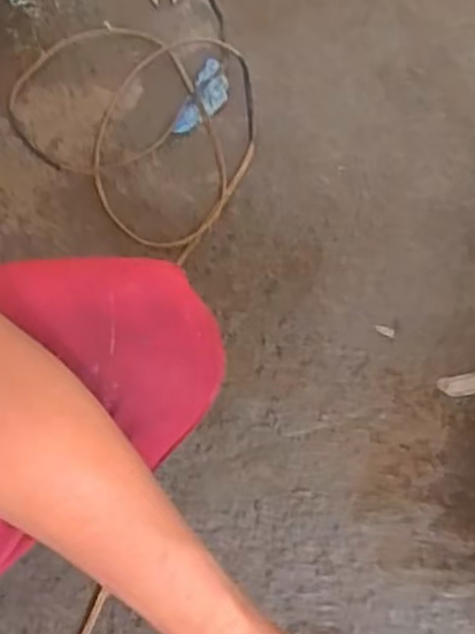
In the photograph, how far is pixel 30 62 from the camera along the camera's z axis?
1031mm

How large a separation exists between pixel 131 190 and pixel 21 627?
535 millimetres

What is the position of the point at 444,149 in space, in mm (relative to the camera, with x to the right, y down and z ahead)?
(280, -227, 998)

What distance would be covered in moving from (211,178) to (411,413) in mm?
394

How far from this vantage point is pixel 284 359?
2.915ft

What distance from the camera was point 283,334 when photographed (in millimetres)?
901

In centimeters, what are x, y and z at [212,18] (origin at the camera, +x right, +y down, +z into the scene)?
(-3.8, -44.3, 108.8)

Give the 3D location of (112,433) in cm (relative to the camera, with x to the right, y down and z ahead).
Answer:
(-7.1, 6.6, 41.9)

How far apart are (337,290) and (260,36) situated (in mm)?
418

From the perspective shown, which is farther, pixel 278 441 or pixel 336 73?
pixel 336 73

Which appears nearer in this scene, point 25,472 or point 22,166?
point 25,472

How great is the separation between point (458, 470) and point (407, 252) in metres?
0.275

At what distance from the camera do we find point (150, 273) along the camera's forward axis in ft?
1.661

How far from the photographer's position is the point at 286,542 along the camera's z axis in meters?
0.800

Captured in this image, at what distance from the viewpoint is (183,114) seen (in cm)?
100.5

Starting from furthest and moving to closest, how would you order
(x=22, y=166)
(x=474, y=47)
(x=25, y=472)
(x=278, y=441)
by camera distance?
(x=474, y=47) → (x=22, y=166) → (x=278, y=441) → (x=25, y=472)

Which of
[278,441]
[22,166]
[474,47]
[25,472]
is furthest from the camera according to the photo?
[474,47]

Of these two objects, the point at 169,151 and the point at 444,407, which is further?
the point at 169,151

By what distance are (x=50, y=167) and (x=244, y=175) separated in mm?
258

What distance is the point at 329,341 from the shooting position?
0.898 m

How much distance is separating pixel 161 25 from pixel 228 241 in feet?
1.218

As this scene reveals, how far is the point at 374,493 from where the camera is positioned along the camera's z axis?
0.827 meters

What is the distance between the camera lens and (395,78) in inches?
40.70
